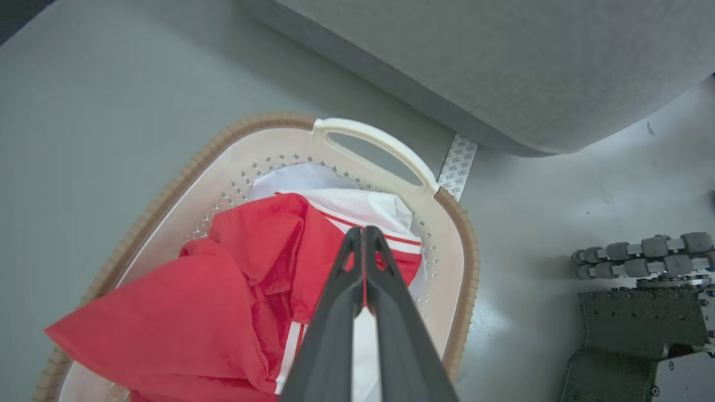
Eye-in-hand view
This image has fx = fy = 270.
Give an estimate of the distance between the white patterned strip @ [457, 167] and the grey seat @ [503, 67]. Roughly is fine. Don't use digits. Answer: seven inches
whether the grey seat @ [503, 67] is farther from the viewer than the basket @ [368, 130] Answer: yes
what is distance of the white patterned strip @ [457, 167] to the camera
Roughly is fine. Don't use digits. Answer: sixteen inches
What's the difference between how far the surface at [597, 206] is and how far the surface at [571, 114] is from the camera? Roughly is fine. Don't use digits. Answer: eight inches
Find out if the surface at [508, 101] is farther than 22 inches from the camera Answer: no
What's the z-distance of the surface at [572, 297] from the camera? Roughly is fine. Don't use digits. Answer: sixteen inches
